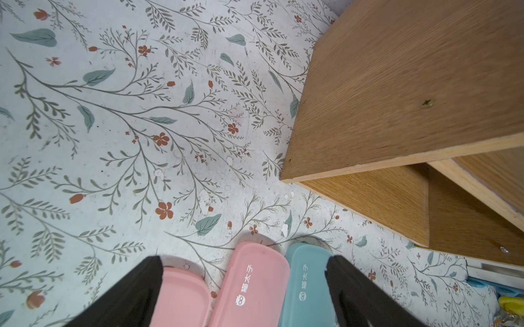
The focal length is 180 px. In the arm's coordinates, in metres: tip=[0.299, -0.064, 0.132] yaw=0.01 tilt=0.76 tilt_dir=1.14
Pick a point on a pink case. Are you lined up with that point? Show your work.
Pink case: at (248, 305)
Spot straight below the gripper: (208, 231)
Gap right in the picture ~ 0.041 m
Gap up in the picture ~ -0.070 m
Picture right, in the arm's axes = (cos(yaw), sin(yaw)) = (cos(0.01), sin(0.01)) = (1.000, 0.010)
Picture up, in the arm's axes = (-sin(yaw), cos(yaw)) = (-0.010, 1.000)
Move = gap right * picture right + gap up * picture up = 0.041 * (1.000, 0.010) + (-0.070) * (-0.010, 1.000) = (0.042, -0.070) m
Goal = tip + move = (0.299, -0.064) + (0.042, -0.070) = (0.341, -0.134) m
Distance to move = sqrt(0.042**2 + (-0.070)**2) = 0.082 m
Lined up (within 0.02 m)? 0.082 >= 0.02, so no
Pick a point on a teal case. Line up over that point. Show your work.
Teal case: at (308, 309)
Spot straight below the gripper: (208, 231)
Gap right in the picture ~ 0.118 m
Gap up in the picture ~ -0.088 m
Picture right, in the arm's axes = (cos(yaw), sin(yaw)) = (cos(0.01), sin(0.01)) = (1.000, 0.010)
Picture up, in the arm's axes = (-sin(yaw), cos(yaw)) = (-0.010, 1.000)
Move = gap right * picture right + gap up * picture up = 0.118 * (1.000, 0.010) + (-0.088) * (-0.010, 1.000) = (0.119, -0.087) m
Goal = tip + move = (0.299, -0.064) + (0.119, -0.087) = (0.418, -0.151) m
Distance to move = sqrt(0.119**2 + (-0.087)**2) = 0.147 m
Lined up before the move (within 0.02 m)? 0.147 >= 0.02, so no
